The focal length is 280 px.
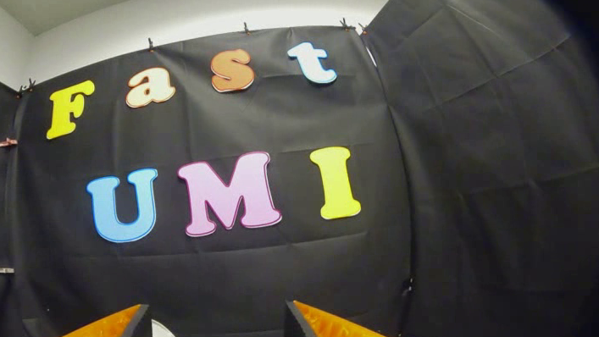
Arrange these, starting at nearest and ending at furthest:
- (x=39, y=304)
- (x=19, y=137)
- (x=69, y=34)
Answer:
(x=39, y=304) → (x=19, y=137) → (x=69, y=34)

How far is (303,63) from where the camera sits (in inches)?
48.46

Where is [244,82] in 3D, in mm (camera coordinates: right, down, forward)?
(-215, -426, 1127)

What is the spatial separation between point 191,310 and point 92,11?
2860mm

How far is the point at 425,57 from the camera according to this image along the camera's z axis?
0.993 meters

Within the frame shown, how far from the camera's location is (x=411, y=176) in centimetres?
110.1

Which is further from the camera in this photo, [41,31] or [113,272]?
[41,31]

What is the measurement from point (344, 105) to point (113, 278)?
121.7cm

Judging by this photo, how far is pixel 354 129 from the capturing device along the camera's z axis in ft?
3.740

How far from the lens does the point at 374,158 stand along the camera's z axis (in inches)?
43.69

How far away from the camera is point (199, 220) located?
88.0cm

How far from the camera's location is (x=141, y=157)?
3.033ft

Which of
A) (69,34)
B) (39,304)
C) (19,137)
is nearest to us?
(39,304)

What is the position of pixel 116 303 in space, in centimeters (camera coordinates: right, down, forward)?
(-62.2, 56.0, 71.8)

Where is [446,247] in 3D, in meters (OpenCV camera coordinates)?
(0.580, 0.311, 0.913)

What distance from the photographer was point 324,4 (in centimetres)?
169.2

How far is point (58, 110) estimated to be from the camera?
0.926m

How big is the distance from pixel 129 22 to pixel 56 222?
5.607 feet

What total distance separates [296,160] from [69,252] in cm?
97.6

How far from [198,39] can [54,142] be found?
91.0 cm

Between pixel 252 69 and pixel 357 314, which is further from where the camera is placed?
pixel 252 69

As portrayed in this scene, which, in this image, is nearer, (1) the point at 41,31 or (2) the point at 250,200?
(2) the point at 250,200

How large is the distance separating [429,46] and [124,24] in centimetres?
193.9
